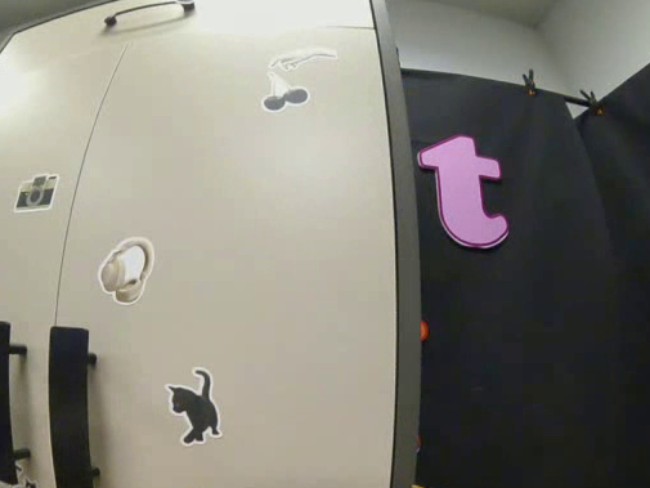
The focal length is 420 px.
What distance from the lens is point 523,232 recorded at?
802mm

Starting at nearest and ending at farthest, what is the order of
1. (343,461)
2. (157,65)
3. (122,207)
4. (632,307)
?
(343,461), (122,207), (157,65), (632,307)

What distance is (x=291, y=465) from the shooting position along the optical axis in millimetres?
235

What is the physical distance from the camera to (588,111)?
91.2cm

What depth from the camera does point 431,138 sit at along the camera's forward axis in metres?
0.896

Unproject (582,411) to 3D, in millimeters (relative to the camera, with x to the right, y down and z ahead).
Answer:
(535, 357, 642)

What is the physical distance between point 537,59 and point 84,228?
6.421 ft

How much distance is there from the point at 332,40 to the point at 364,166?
0.576 ft

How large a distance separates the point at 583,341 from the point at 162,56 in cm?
89.3

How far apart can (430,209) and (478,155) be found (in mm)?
205

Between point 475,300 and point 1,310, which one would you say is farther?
point 475,300

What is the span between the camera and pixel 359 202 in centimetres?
30.1

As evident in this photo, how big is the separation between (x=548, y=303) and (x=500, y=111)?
54.4 centimetres

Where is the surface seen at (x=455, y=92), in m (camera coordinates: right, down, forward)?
(0.332, -0.449, 0.946)

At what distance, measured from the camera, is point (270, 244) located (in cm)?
28.9

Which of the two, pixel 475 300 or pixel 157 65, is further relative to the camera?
pixel 475 300

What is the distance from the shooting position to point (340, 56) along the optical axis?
356mm

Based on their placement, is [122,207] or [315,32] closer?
[122,207]

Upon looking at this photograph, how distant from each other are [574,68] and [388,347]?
1863 mm

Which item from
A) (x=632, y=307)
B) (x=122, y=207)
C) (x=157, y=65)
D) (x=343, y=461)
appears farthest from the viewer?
(x=632, y=307)

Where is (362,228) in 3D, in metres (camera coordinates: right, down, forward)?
(0.027, -0.013, 0.294)

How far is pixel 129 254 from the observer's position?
284mm

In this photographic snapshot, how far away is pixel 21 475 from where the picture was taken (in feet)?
0.698
